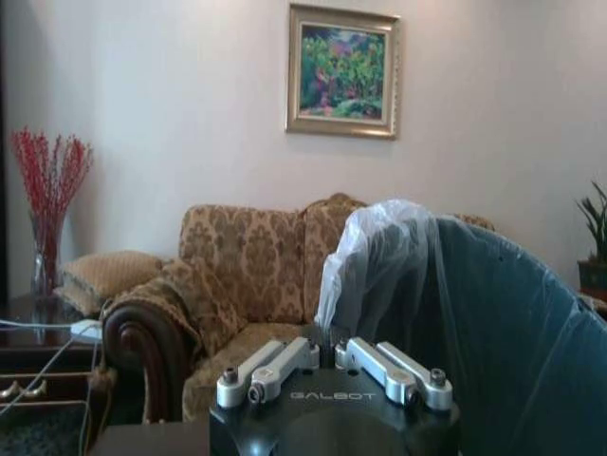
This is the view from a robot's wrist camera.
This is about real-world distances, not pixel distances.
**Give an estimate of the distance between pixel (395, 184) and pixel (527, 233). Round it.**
Looks like 4 feet.

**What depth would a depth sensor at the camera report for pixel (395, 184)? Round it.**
Depth: 7 feet.

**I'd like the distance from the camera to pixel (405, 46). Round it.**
The depth is 7 feet.

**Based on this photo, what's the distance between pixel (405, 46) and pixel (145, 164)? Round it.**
Best guess: 6 feet.

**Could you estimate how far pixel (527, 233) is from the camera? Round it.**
The depth is 8 feet.

